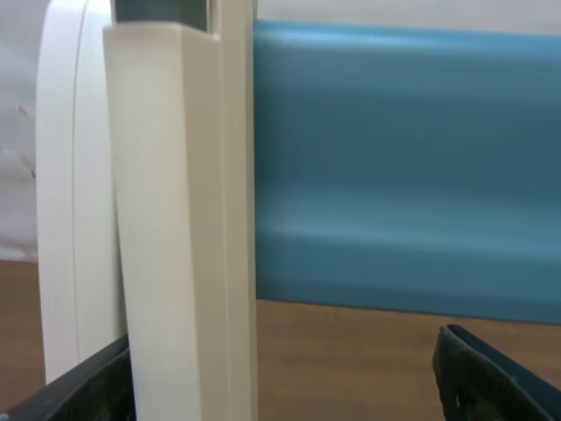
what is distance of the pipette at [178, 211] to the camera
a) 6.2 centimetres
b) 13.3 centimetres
a)
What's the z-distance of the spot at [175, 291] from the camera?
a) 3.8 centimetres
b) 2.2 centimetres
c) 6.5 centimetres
c)
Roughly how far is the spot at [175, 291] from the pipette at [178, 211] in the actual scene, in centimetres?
1.4 centimetres
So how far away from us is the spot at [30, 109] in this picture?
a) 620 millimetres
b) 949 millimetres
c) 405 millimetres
c)
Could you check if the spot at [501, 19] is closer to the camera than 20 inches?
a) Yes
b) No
a)
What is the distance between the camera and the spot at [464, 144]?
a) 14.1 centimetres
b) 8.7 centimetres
b)
